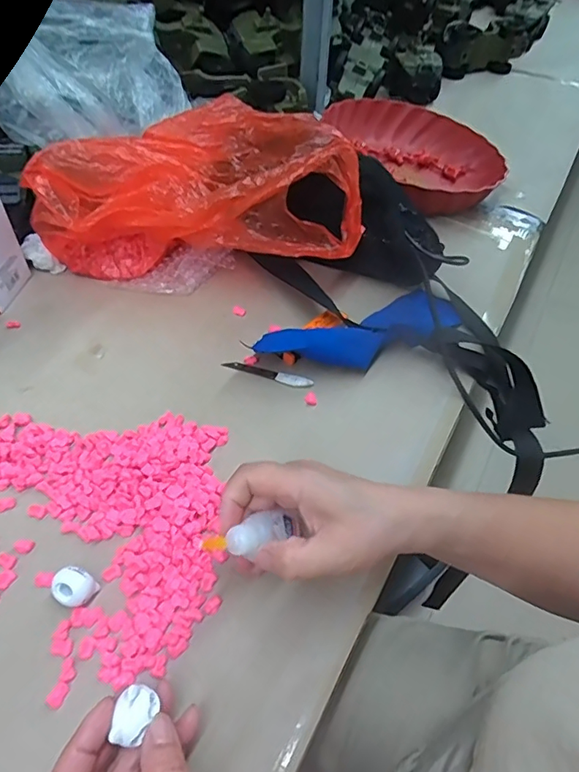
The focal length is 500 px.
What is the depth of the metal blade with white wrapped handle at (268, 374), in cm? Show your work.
Endpoints: (222, 364), (313, 385)
Actual size ≈ 8.3 cm
Size in the image = √((313 - 222)² + (385 - 364)²) = 93 px
Distance = focal length · actual size / size in the image = 500 · 8.3 / 93 = 44.6 cm
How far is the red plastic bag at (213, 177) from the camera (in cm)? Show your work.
Endpoints: (21, 186), (356, 153)
Actual size ≈ 33.5 cm
Size in the image = √((356 - 21)² + (186 - 153)²) = 337 px
Distance = focal length · actual size / size in the image = 500 · 33.5 / 337 = 49.7 cm
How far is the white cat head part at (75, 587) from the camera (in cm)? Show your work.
Endpoints: (50, 587), (100, 587)
Actual size ≈ 3.1 cm
Size in the image = 100 - 50 = 50 px
Distance = focal length · actual size / size in the image = 500 · 3.1 / 50 = 31.0 cm
